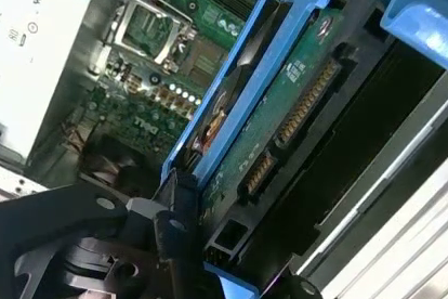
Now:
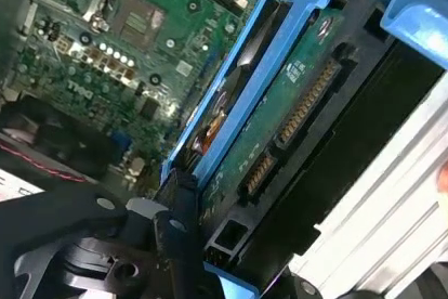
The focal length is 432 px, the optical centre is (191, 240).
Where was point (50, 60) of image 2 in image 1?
[118, 98]
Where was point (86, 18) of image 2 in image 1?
[157, 61]
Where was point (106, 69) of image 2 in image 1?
[172, 107]
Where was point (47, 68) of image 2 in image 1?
[115, 106]
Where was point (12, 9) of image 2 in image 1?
[92, 54]
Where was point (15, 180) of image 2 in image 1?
hidden
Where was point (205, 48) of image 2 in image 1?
hidden
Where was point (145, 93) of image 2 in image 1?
hidden
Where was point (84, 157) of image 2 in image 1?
hidden
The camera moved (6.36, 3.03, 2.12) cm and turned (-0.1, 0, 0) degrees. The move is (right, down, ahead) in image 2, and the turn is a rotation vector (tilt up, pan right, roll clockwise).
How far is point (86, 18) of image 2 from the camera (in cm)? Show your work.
Match in image 1: (157, 61)
Lens distortion: small
With the camera's turn undone = (157, 61) rotated by (0.1, 0, 0) degrees = (157, 60)
Disparity in x = 157 - 86 = 71 px
Pixels from centre = 157 - 191 = -34 px
Depth = (focal length * move right - pixels from centre * move ahead) / disparity = (432 * 6.36 - (-34) * 2.12) / 71 = (2747.52 - (-72.08)) / 71 = 2819.6 / 71 = 39.7 cm
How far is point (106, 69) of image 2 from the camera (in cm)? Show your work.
Match in image 1: (172, 107)
Lens distortion: small
With the camera's turn undone = (172, 107) rotated by (0.1, 0, 0) degrees = (172, 106)
Disparity in x = 172 - 106 = 66 px
Pixels from centre = 172 - 191 = -19 px
Depth = (focal length * move right - pixels from centre * move ahead) / disparity = (432 * 6.36 - (-19) * 2.12) / 66 = (2747.52 - (-40.28)) / 66 = 2787.8 / 66 = 42.2 cm
